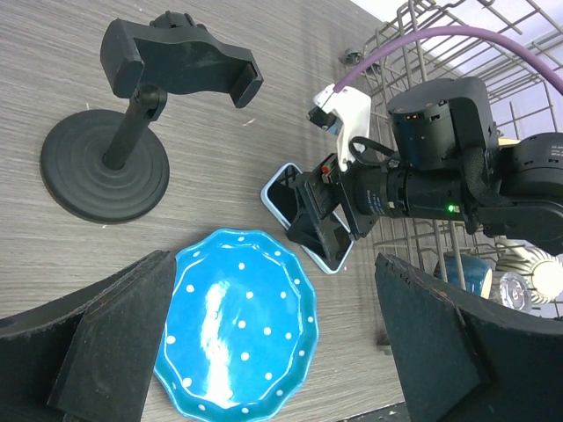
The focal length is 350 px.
### Looking at this photo, what's the depth of pixel 83,378? No need to be exact.
Pixel 83,378 appears at a camera distance of 8 centimetres.

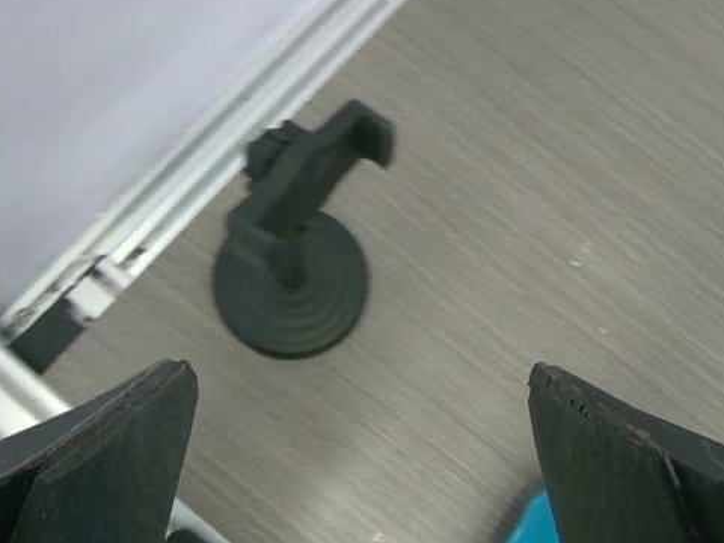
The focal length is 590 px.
### Looking at this photo, what's the depth of pixel 222,103? No need to be exact.
Pixel 222,103 appears at a camera distance of 50 centimetres.

